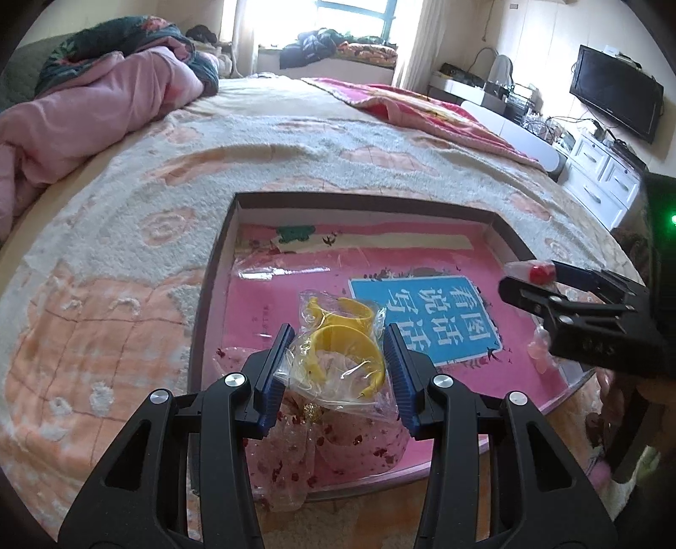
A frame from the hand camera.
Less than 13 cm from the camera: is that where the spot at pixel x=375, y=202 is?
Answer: no
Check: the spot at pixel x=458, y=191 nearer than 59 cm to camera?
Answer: yes
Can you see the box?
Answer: yes
